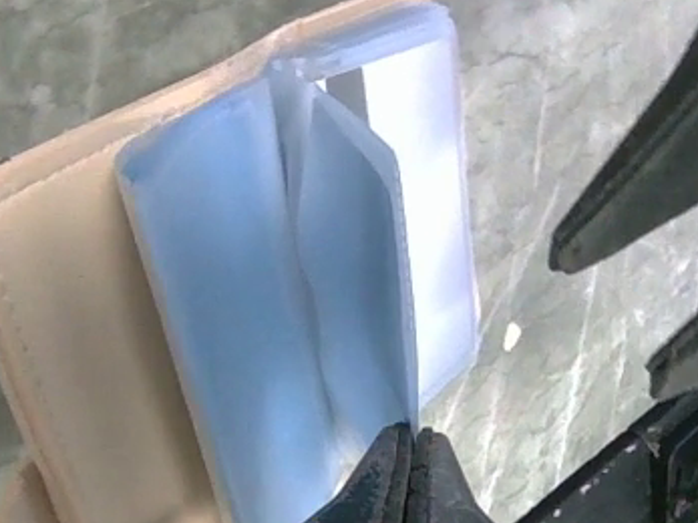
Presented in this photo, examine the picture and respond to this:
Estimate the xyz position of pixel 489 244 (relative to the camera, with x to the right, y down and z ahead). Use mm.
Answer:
(45, -5, 276)

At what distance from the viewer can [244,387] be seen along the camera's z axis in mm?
176

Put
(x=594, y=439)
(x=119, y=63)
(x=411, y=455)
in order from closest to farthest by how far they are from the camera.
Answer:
(x=411, y=455) < (x=119, y=63) < (x=594, y=439)

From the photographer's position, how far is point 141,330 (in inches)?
6.62

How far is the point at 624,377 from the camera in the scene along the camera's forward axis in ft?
1.161

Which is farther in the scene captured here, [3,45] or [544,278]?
[544,278]

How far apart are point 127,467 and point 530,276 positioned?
0.535ft

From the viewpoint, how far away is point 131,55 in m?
0.185

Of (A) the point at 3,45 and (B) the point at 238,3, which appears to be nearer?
(A) the point at 3,45

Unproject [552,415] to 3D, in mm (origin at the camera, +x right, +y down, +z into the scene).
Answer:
(76, 58, 316)

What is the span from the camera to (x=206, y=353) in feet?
0.556

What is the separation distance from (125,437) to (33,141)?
5.9 cm

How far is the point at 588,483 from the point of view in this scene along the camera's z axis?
1.126 ft

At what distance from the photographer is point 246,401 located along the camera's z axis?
177 millimetres

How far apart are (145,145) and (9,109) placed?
0.034 metres

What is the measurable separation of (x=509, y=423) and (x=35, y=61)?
0.193 meters

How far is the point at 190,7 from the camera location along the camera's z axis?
0.632 ft

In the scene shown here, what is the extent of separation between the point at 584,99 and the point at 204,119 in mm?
185

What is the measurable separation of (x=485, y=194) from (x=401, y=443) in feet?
0.501

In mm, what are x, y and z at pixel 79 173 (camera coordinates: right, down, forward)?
(-44, -14, 150)

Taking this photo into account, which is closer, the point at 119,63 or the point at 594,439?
the point at 119,63

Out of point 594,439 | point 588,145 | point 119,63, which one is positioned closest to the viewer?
point 119,63

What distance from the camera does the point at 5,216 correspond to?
0.478 feet
